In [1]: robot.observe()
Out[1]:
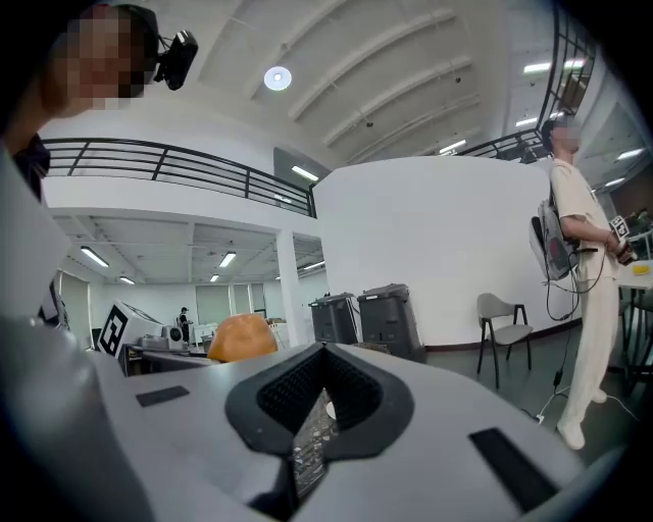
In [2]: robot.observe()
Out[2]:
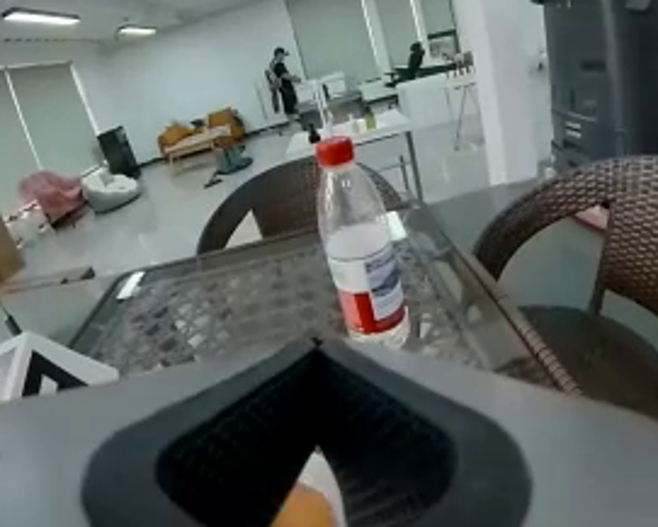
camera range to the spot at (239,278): 2.0 feet
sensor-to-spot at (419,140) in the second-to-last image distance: 14.7 feet
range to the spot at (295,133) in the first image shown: 12.9 feet
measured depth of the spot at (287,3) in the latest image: 15.7 feet
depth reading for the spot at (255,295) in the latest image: 1.9 feet
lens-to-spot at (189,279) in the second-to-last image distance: 15.3 feet
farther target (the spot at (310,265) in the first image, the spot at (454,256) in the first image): The spot at (310,265) in the first image
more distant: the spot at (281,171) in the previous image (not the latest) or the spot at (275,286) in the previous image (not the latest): The spot at (275,286) in the previous image (not the latest)
